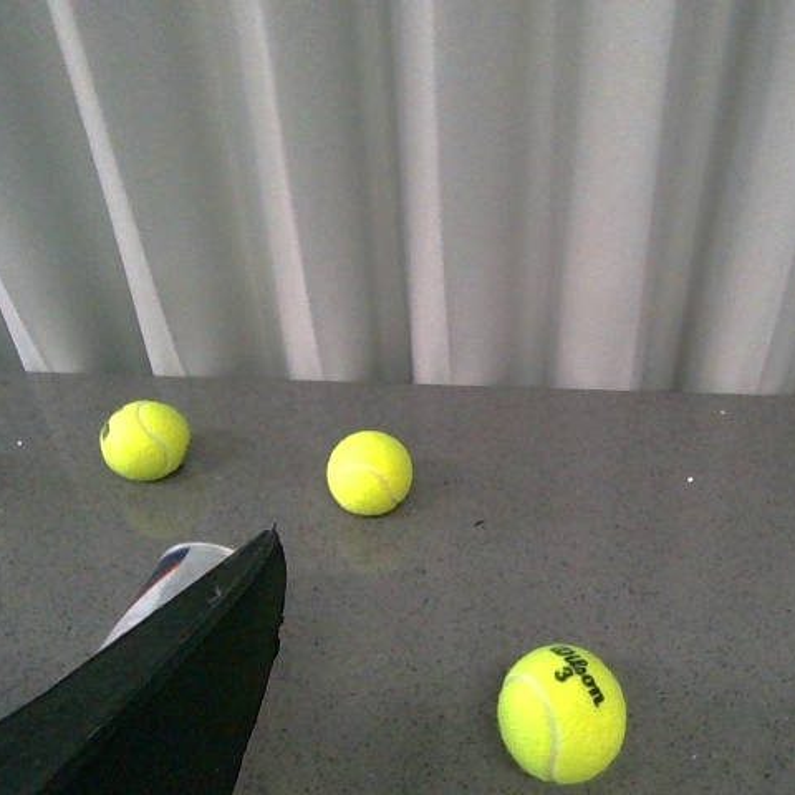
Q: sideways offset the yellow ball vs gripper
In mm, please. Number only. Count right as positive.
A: +24
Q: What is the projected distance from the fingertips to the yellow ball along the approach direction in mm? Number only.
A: 128
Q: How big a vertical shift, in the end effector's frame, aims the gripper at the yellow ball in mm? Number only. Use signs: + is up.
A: -224
